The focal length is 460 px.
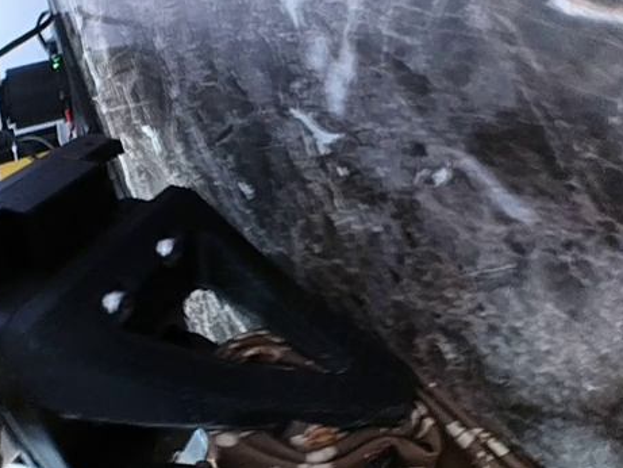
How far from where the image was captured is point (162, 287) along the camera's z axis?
0.11 m

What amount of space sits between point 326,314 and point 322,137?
40 millimetres

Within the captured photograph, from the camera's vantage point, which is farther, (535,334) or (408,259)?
(408,259)

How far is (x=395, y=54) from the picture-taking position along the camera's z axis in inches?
3.11

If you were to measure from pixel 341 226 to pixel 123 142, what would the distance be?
217 mm

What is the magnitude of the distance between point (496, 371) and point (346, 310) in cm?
4.6

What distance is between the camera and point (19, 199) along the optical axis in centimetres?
9.1

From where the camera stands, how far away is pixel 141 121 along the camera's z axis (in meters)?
0.23

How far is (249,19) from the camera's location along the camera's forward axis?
11.5 centimetres

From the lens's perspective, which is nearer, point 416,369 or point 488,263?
point 488,263

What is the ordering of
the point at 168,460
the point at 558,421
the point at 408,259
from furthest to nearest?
the point at 168,460, the point at 408,259, the point at 558,421

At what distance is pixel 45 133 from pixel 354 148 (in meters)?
0.41

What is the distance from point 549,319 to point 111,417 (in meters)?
0.08

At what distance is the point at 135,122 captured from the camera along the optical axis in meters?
0.24

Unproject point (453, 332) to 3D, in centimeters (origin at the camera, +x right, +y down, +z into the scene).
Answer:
(2.8, 1.9, 8.7)

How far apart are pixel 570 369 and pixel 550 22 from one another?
0.05 meters

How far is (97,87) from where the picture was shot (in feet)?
1.01

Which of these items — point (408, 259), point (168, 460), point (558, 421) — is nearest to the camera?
point (558, 421)

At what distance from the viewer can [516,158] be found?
0.214 ft

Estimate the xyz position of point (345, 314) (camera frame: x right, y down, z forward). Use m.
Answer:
(0.009, 0.021, 0.118)

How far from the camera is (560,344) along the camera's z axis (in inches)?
2.61

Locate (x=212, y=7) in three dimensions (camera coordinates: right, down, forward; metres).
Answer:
(-0.030, -0.070, 0.129)

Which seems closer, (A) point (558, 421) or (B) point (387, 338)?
(A) point (558, 421)
